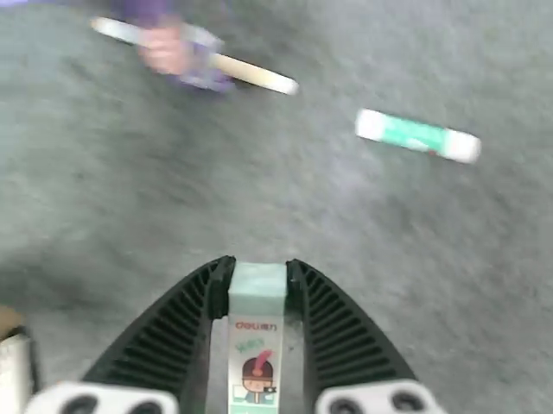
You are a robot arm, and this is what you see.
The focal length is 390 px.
Compute the norm of the vector from the spot at pixel x=310, y=234 to the spot at pixel x=41, y=341. Use millimeters. Number only. -> 210
Report the depth value at the spot at pixel x=146, y=167. Use millimeters. Number only. -> 287
Where along the depth axis is the spot at pixel x=41, y=341, counting from the camera (millimeters)? Number only. -> 281
Of the spot at pixel x=318, y=359 and the spot at pixel x=285, y=46, is the latter farther from the camera? -> Yes.
How much distance separates the camera from the spot at pixel x=127, y=361 (millimeters)? Number only. -> 81
